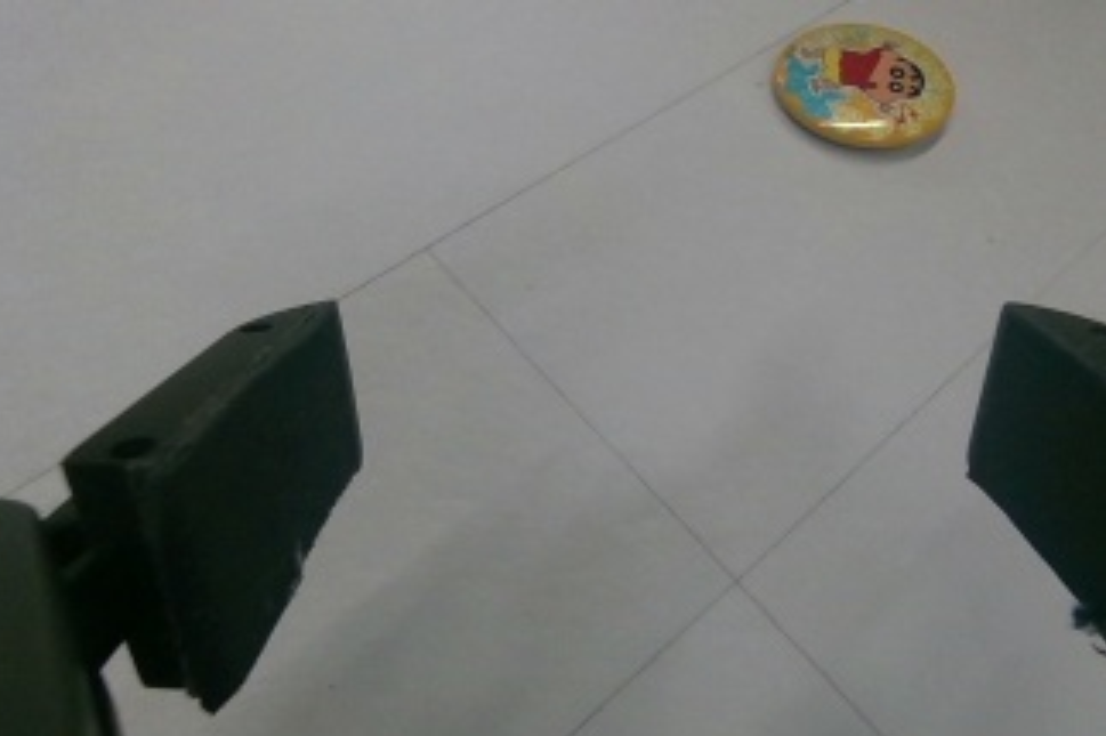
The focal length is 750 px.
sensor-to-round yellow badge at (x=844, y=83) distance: 7.0 inches
